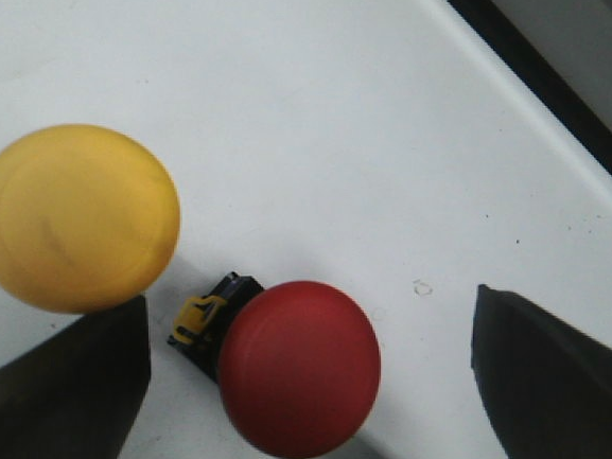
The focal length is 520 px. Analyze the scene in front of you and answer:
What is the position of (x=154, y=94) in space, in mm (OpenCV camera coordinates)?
(-54, -48, 186)

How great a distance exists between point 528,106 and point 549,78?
1.8 centimetres

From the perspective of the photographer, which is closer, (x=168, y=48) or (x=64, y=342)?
(x=64, y=342)

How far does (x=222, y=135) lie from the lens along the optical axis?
194 mm

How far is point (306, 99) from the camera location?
209 millimetres

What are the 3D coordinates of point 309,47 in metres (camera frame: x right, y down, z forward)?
(0.001, -0.075, 0.212)

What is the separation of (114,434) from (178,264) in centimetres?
9.0

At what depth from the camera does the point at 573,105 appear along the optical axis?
0.26 metres

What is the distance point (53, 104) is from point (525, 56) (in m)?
0.21

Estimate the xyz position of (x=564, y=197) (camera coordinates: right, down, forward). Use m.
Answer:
(0.127, -0.016, 0.255)

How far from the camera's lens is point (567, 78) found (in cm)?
24.9

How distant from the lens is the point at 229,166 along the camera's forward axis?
0.19 metres

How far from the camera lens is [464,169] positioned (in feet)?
0.77

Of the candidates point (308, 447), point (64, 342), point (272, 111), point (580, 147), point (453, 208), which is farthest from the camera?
point (580, 147)

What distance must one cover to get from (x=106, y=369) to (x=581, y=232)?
0.777ft

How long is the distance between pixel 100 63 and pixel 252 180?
6.7 centimetres

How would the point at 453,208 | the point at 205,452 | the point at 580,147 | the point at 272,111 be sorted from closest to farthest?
the point at 205,452 → the point at 272,111 → the point at 453,208 → the point at 580,147

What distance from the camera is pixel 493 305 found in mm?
109

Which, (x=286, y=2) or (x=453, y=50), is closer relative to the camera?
(x=286, y=2)

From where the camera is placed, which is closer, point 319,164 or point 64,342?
point 64,342

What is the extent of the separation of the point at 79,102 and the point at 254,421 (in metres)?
0.12

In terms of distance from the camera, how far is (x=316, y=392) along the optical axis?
0.385 ft

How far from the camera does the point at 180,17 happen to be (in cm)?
19.3
